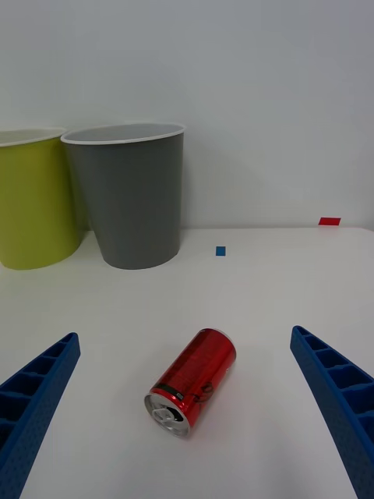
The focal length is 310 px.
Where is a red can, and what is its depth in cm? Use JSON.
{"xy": [178, 399], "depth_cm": 27.6}
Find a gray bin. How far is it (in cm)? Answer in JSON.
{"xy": [132, 191], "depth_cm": 47.1}
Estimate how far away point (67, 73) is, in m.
0.57
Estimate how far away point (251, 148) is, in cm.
60.9
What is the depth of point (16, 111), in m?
0.60
